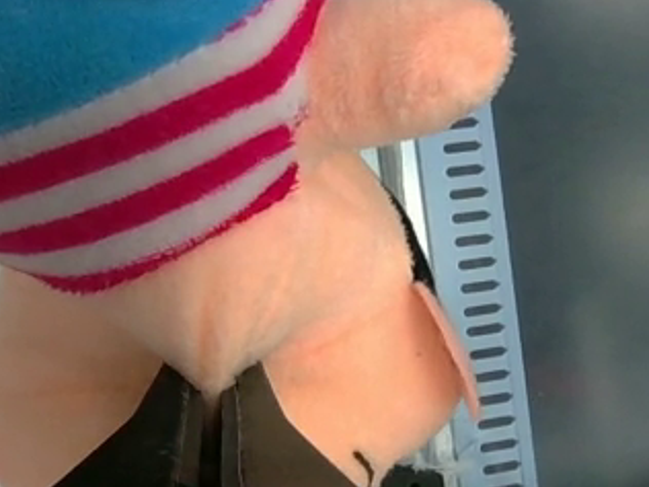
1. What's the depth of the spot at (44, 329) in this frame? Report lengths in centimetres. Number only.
14.6
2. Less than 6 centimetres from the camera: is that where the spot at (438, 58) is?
nope
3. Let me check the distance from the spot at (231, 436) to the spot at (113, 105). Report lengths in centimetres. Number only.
4.5
